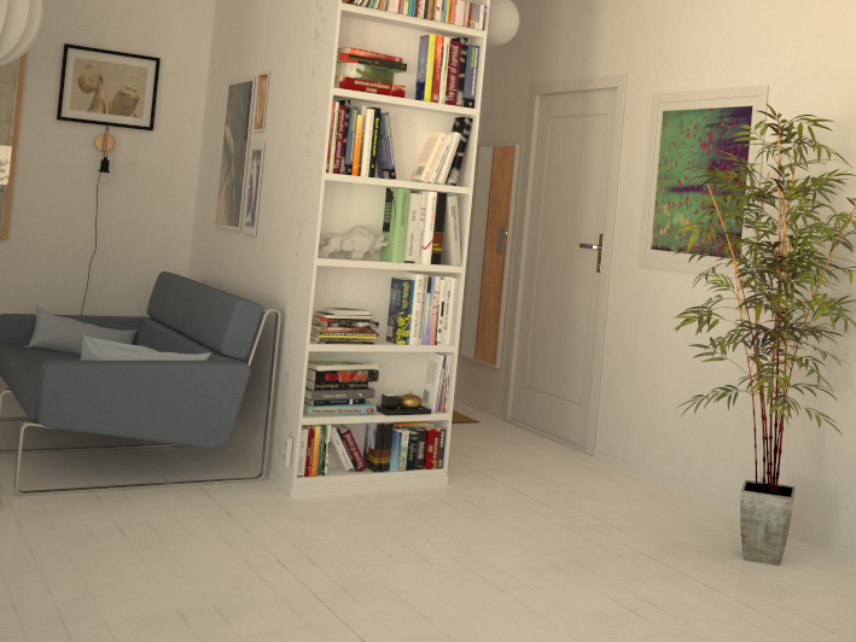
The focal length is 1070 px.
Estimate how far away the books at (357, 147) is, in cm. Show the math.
Edges: (360, 111), (354, 175)
Physical size: about 27.6 cm
Apparent size = sqrt((360 - 354)^2 + (175 - 111)^2) = 64 px
Distance = focal length * physical size / apparent size = 1070 * 27.6 / 64 = 461.4 cm
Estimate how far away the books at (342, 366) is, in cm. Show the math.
Edges: (307, 366), (378, 365)
Physical size: about 30.7 cm
Apparent size = sqrt((378 - 307)^2 + (366 - 365)^2) = 71 px
Distance = focal length * physical size / apparent size = 1070 * 30.7 / 71 = 462.7 cm
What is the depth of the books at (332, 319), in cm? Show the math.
Edges: (312, 319), (369, 323)
Physical size: about 24.5 cm
Apparent size = sqrt((369 - 312)^2 + (323 - 319)^2) = 57 px
Distance = focal length * physical size / apparent size = 1070 * 24.5 / 57 = 459.9 cm
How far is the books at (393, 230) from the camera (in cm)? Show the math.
Edges: (399, 187), (392, 261)
Physical size: about 32.9 cm
Apparent size = sqrt((399 - 392)^2 + (261 - 187)^2) = 74 px
Distance = focal length * physical size / apparent size = 1070 * 32.9 / 74 = 475.7 cm
